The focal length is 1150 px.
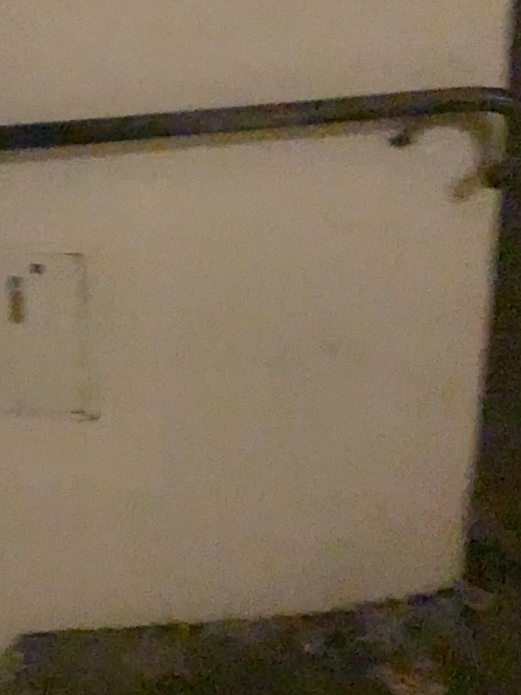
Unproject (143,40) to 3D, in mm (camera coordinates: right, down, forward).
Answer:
(-159, -416, 1539)

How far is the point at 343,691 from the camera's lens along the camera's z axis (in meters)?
1.81

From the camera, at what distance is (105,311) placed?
67.3 inches

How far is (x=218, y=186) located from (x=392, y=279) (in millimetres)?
303

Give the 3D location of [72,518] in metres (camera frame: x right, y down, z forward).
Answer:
(-0.30, 0.28, 1.86)

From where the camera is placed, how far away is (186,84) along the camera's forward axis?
5.17ft

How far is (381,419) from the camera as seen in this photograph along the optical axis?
1.85m

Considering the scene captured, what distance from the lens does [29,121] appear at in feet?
5.16

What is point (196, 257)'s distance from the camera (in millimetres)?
1686

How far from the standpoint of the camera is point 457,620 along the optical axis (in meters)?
1.93

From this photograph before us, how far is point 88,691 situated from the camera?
1.82 meters

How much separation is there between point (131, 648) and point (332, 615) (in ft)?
1.12

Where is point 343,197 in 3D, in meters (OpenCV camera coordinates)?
(0.12, -0.22, 1.67)

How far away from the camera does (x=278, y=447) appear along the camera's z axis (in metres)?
1.85
